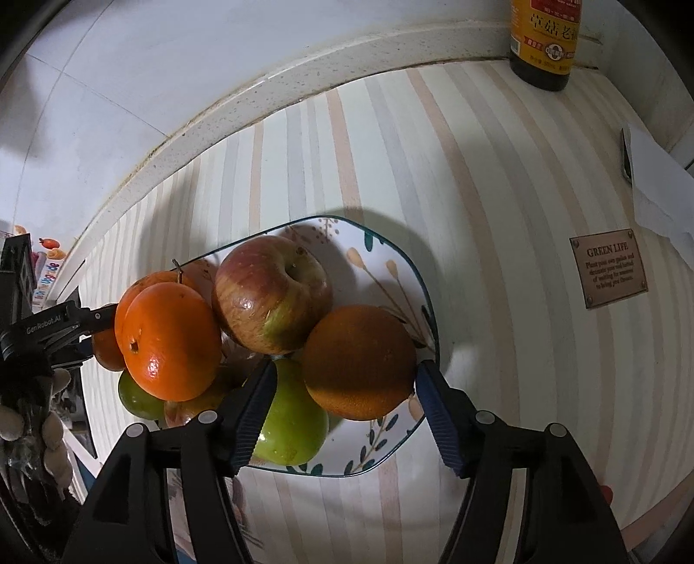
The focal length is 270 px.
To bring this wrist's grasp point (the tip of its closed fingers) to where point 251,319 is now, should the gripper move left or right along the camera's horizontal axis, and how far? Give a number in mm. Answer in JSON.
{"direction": "left", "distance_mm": 44}

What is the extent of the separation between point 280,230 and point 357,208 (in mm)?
56

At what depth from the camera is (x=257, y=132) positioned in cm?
23.3

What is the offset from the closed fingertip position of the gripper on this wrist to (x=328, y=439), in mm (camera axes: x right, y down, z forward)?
(-11, 53, 21)

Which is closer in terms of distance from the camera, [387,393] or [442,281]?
[387,393]

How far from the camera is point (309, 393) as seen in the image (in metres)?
0.127

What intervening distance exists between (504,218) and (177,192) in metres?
0.342

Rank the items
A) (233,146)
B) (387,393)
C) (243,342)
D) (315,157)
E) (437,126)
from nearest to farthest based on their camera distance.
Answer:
(387,393) → (243,342) → (437,126) → (315,157) → (233,146)

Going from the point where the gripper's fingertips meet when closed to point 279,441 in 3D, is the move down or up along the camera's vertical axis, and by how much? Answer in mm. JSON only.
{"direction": "down", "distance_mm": 36}

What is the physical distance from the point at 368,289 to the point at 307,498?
0.165m

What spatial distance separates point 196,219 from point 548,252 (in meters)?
0.311

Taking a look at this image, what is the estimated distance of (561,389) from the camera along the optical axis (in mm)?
119

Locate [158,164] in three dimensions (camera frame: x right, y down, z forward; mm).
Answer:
(-244, -171, 256)

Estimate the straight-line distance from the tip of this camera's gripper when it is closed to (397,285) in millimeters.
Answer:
52

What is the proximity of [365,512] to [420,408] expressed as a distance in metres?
0.104

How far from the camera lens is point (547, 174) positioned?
138 mm

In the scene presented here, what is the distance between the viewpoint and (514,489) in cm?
11.6

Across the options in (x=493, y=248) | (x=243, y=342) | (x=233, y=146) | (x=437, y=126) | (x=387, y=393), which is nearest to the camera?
(x=387, y=393)

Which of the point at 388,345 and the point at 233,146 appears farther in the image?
the point at 233,146

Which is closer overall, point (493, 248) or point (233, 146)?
point (493, 248)

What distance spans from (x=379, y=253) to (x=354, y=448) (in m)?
0.114

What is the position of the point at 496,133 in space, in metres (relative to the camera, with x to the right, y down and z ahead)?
(0.117, -0.124, 0.154)

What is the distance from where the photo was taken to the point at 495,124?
15.6 centimetres

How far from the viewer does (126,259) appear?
0.295 metres

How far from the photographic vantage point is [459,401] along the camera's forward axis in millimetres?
79

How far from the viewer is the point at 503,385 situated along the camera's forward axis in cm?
13.4

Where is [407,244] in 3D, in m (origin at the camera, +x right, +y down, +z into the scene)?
(0.040, -0.033, 0.167)
